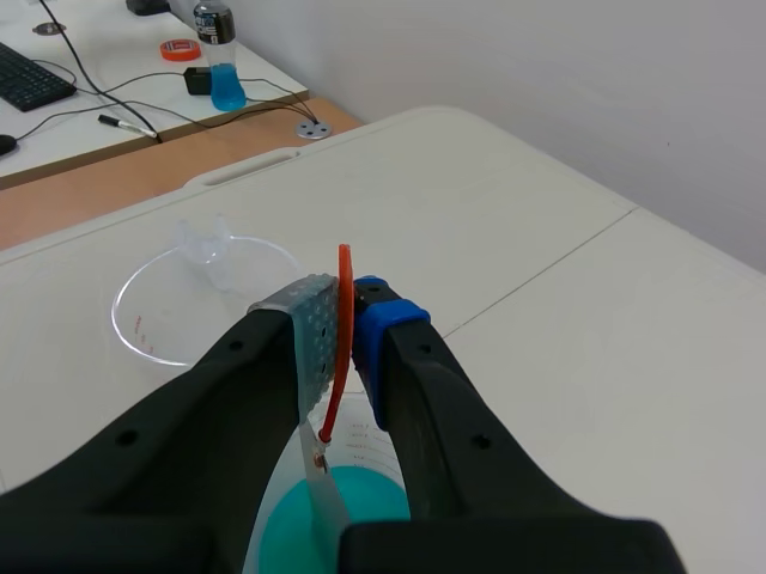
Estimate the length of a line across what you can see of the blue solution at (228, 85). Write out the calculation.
True span ≈ 9.0 cm
Opposite edges: (228, 63), (228, 110)
Apparent span = 110 - 63 = 47 px
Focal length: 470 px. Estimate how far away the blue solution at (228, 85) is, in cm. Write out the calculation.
Depth = focal length * true span / apparent span = 470 * 9.0 / 47 = 90.0 cm
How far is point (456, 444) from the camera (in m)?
0.07
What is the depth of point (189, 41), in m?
1.19
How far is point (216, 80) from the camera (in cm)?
94.6
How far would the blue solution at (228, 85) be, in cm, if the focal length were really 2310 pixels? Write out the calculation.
Depth = focal length * true span / apparent span = 2310 * 9.0 / 47 = 442.3 cm
